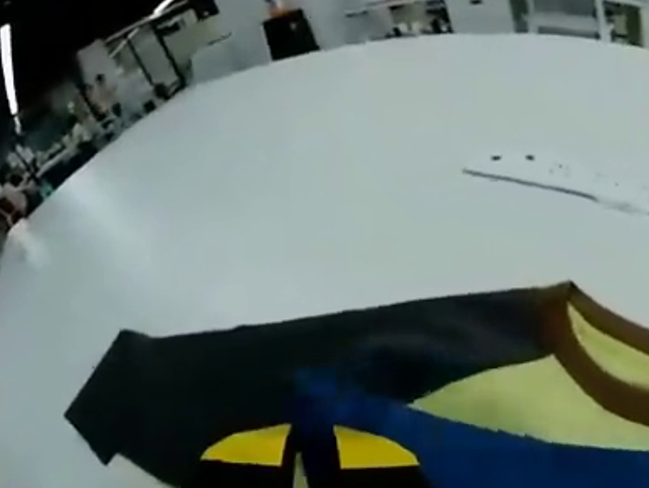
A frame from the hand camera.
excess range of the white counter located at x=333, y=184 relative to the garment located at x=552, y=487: 0.26 m.
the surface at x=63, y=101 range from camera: 3.76 m.
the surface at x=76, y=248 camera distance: 0.55 m.
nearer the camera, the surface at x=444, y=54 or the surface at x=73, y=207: The surface at x=444, y=54.
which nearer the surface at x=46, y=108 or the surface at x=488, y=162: The surface at x=488, y=162.
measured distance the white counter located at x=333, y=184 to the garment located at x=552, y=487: 0.33 m.
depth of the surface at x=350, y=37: 2.42 m.
